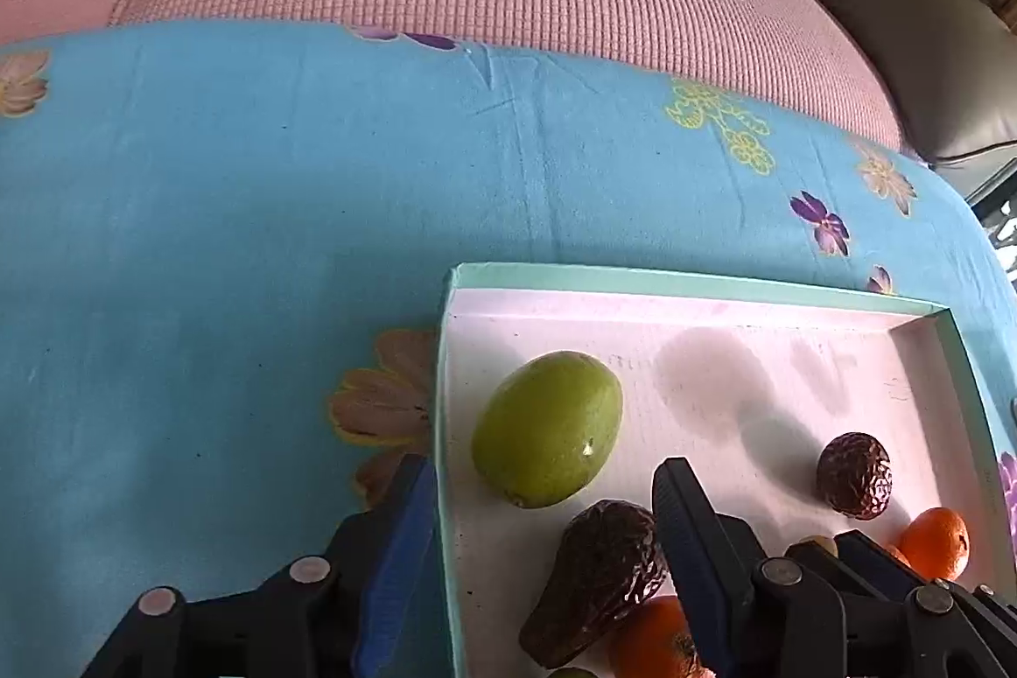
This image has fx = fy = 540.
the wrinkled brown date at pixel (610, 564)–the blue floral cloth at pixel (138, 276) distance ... 19.1cm
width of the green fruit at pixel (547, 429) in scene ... 3.7cm
